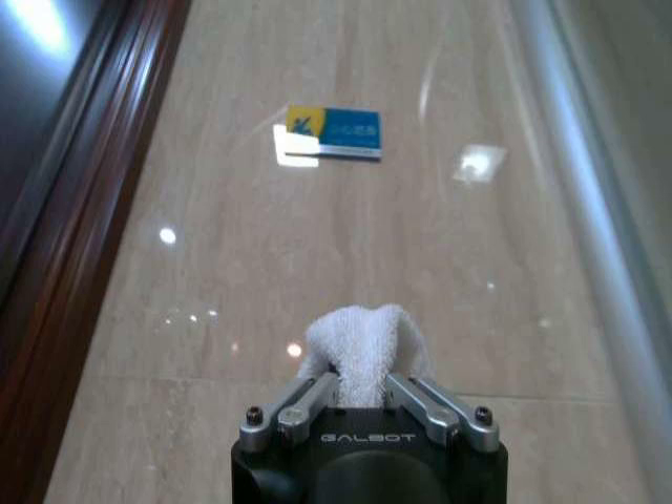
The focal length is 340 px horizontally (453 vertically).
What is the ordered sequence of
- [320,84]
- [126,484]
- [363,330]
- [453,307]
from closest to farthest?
1. [363,330]
2. [126,484]
3. [453,307]
4. [320,84]

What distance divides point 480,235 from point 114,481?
0.472 m

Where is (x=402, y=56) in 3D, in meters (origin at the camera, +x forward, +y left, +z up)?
(0.585, -0.108, 0.261)

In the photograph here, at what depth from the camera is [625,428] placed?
0.376 meters

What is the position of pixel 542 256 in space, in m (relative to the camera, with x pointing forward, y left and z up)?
(0.458, -0.273, 0.002)

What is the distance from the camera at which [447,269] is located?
0.442 metres

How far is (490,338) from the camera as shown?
41.0cm

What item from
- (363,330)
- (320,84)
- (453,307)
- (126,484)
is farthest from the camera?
(320,84)

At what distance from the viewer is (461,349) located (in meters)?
0.403

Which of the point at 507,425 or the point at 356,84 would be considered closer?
the point at 507,425

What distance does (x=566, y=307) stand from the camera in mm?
431

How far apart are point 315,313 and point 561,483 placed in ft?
0.967

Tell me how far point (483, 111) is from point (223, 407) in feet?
1.643

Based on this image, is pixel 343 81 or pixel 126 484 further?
pixel 343 81

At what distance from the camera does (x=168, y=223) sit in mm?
443

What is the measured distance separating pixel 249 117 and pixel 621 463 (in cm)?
56.4

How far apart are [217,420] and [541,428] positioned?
0.350 meters

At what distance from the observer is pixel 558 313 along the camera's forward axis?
1.406ft

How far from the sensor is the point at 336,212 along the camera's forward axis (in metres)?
0.462

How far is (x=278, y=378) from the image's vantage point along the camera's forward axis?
376mm

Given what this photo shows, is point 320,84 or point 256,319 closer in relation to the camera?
point 256,319

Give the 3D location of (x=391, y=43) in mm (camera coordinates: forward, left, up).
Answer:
(595, -89, 282)

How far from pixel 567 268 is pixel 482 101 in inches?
9.44
